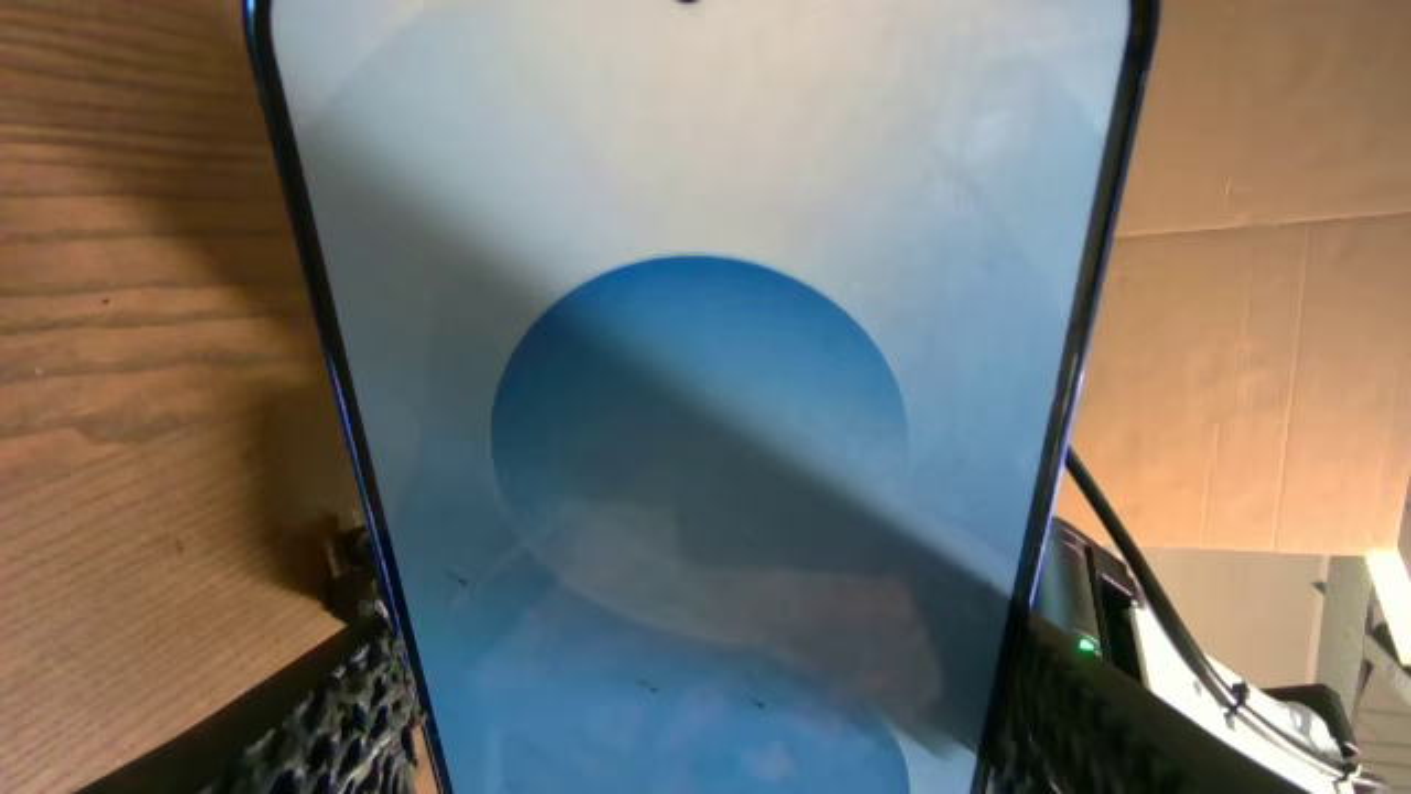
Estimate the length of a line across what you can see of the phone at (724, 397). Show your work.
Real size: about 7.7 cm
Edges: (340, 397), (1072, 397)
Apparent size = 1072 - 340 = 732 px
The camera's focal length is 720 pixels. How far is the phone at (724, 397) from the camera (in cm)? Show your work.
Depth = focal length * real size / apparent size = 720 * 7.7 / 732 = 7.6 cm
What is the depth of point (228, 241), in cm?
25.4
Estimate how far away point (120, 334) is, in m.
0.218
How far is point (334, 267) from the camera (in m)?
0.072
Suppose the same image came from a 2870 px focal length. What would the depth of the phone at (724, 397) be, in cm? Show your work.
Depth = focal length * real size / apparent size = 2870 * 7.7 / 732 = 30.2 cm
